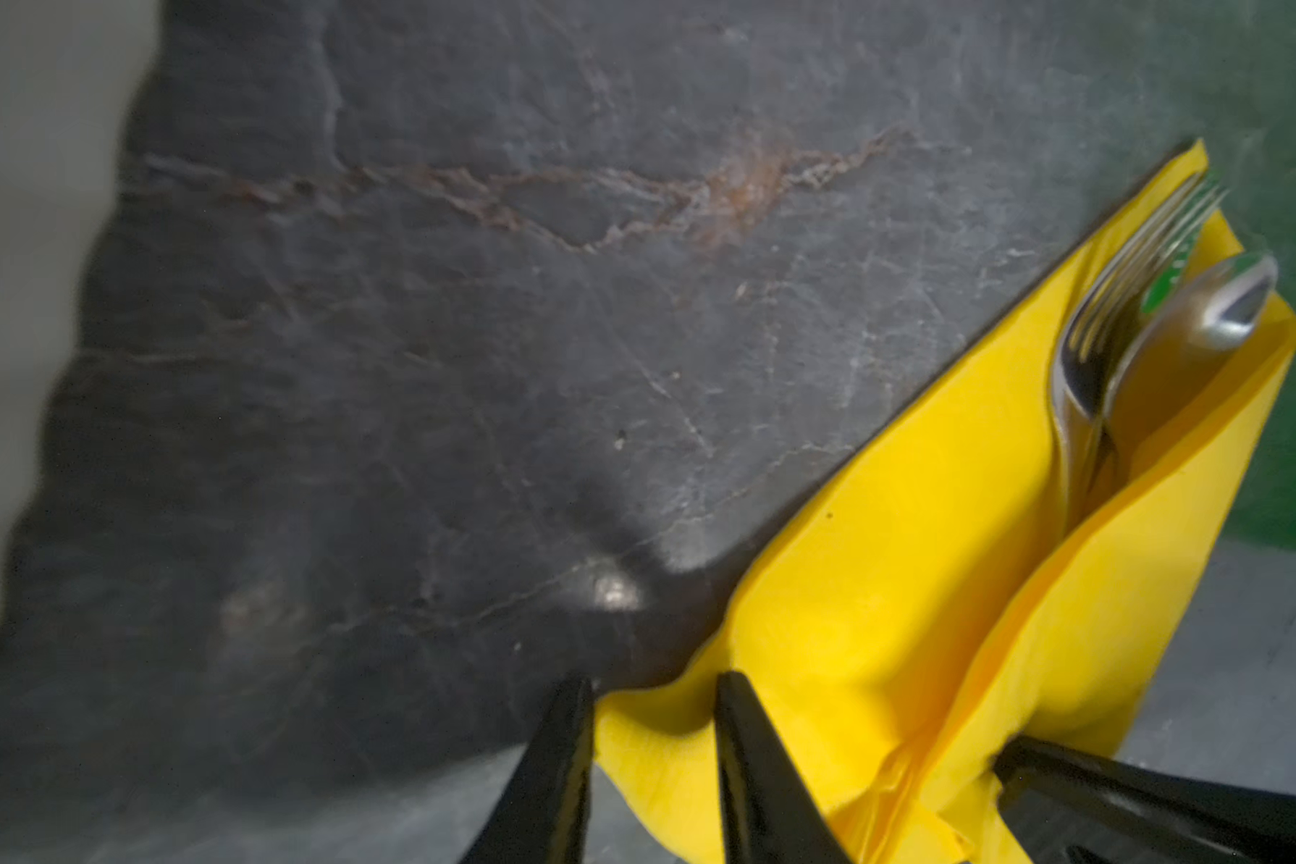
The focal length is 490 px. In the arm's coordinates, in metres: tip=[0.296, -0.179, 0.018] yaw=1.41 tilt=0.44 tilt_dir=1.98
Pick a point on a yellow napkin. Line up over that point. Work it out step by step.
Yellow napkin: at (918, 631)
Where the gripper would land: (634, 698)
Error right in the picture ≈ 0.076 m
Error up in the picture ≈ -0.005 m, after correcting for the viewing angle (in raw pixels, the point is above the landing spot)
Picture right, in the arm's axes = (cos(yaw), sin(yaw)) = (cos(1.41), sin(1.41)) = (0.160, 0.987)
Picture up, in the arm's axes = (-sin(yaw), cos(yaw)) = (-0.987, 0.160)
Move = error right × picture right + error up × picture up = 0.076 × (0.160, 0.987) + (-0.005) × (-0.987, 0.160) = (0.017, 0.074) m
Target = tip + move = (0.296, -0.179) + (0.017, 0.074) = (0.313, -0.105) m
Distance to move = √(0.017² + 0.074²) = 0.076 m
Lined up to begin with (within 0.02 m)? 0.076 ≥ 0.02, so no
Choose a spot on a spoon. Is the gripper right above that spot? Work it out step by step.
Spoon: at (1174, 357)
Where the gripper would land: (634, 698)
Error right in the picture ≈ 0.135 m
Error up in the picture ≈ 0.059 m
Picture right, in the arm's axes = (cos(yaw), sin(yaw)) = (cos(1.41), sin(1.41)) = (0.160, 0.987)
Picture up, in the arm's axes = (-sin(yaw), cos(yaw)) = (-0.987, 0.160)
Move = error right × picture right + error up × picture up = 0.135 × (0.160, 0.987) + 0.059 × (-0.987, 0.160) = (-0.037, 0.143) m
Target = tip + move = (0.296, -0.179) + (-0.037, 0.143) = (0.259, -0.036) m
Distance to move = √((-0.037)² + 0.143²) = 0.148 m
Lined up (within 0.02 m)? 0.148 ≥ 0.02, so no
